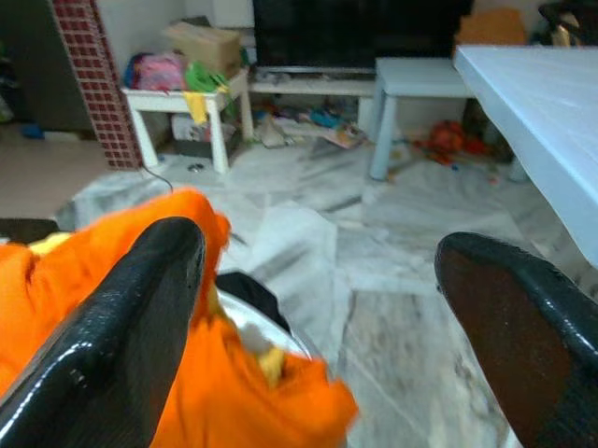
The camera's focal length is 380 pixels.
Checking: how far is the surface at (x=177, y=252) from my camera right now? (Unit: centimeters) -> The surface at (x=177, y=252) sits about 8.2 cm away.
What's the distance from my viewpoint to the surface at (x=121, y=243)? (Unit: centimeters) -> 26.6 cm, roughly.
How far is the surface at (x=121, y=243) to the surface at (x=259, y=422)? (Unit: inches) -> Roughly 6.0 in.
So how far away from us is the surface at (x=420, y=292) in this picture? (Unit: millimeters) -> It's about 1222 mm away.
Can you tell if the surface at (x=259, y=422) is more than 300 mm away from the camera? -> no
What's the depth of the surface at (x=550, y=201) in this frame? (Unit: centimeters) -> About 39.2 cm.
